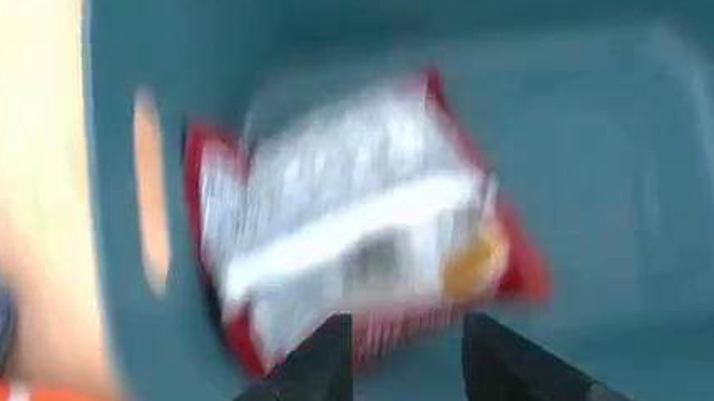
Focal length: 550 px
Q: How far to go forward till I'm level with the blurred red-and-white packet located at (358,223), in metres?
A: 0.11
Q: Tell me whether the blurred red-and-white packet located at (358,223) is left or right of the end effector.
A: left
